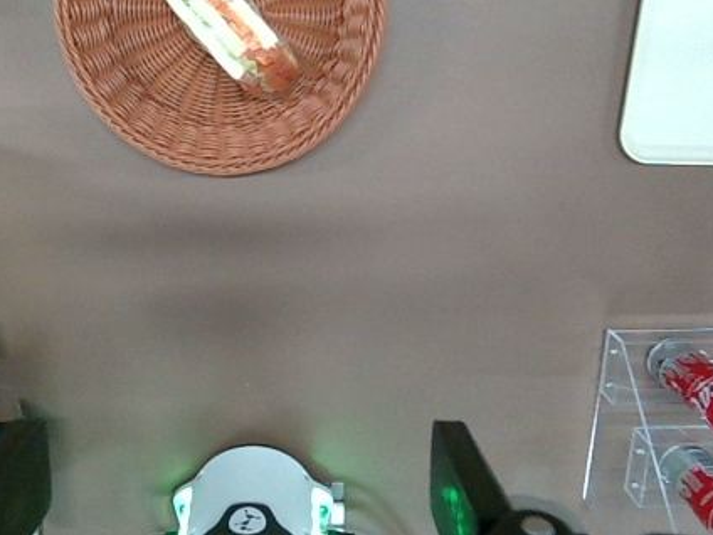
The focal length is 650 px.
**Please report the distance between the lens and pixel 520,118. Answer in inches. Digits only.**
26.2

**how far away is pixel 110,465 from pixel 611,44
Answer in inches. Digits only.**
28.2

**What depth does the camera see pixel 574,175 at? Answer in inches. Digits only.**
27.2

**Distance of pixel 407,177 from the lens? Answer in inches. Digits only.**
26.6

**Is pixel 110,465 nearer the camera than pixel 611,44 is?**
nope

